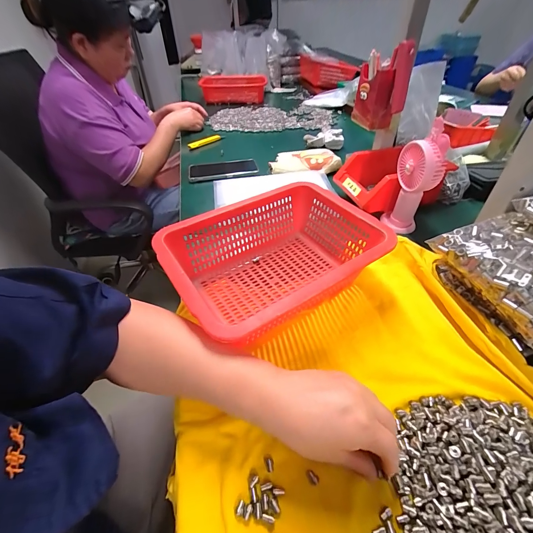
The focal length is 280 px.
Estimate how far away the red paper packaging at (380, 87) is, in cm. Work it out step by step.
Endpoints: (402, 41), (383, 129)
Physical span ≈ 16.6 cm
Span in the image = √((402 − 383)² + (129 − 41)²) = 90 px
Depth = focal length × physical span ÷ span in the image = 280 × 16.6 ÷ 90 = 51.6 cm
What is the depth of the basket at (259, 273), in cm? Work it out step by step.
Endpoints: (194, 317), (373, 216)
Physical span ≈ 27.6 cm
Span in the image = √((373 − 194)² + (317 − 216)²) = 206 px
Depth = focal length × physical span ÷ span in the image = 280 × 27.6 ÷ 206 = 37.5 cm
